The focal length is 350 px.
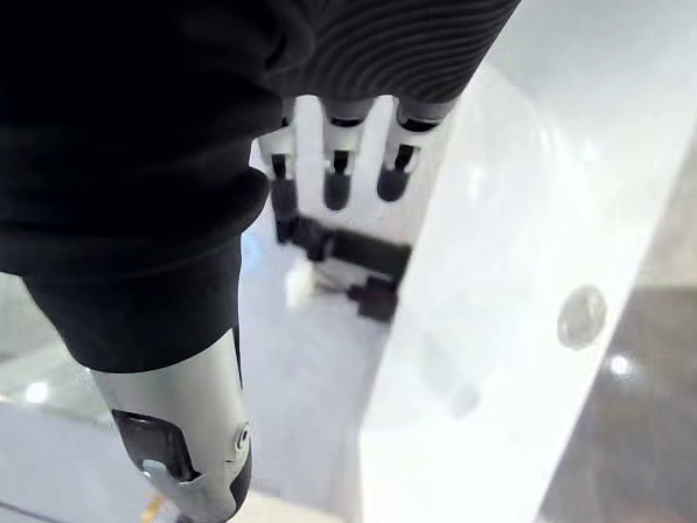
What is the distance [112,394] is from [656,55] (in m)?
0.353

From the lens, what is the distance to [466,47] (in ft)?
0.254

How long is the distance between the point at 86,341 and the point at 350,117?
0.089 meters

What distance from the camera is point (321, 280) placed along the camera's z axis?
0.515m

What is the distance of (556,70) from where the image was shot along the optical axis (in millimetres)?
291

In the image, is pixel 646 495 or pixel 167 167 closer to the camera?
pixel 167 167

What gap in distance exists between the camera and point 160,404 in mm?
67

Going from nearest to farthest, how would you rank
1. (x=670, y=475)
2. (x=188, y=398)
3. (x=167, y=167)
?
(x=167, y=167), (x=188, y=398), (x=670, y=475)

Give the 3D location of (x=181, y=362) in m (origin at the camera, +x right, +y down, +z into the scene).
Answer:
(-0.031, 0.019, 0.066)

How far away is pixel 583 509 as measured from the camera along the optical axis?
0.878 ft

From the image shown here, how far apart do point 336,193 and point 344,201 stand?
0.038ft

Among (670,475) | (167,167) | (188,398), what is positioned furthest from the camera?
(670,475)

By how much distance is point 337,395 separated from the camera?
557 millimetres

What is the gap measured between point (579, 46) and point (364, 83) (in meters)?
0.282

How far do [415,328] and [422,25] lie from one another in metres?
0.378

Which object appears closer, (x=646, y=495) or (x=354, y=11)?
(x=354, y=11)

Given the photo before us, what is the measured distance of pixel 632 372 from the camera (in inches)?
10.53

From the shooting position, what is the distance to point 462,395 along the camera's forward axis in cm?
39.7

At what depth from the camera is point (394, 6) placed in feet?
0.207

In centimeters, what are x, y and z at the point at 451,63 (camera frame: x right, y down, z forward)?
(2.3, -4.5, 8.2)

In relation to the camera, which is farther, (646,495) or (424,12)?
(646,495)

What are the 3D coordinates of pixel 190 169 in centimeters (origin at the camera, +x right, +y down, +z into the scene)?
(-2.3, -1.3, 5.1)

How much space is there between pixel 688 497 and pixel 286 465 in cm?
50.8
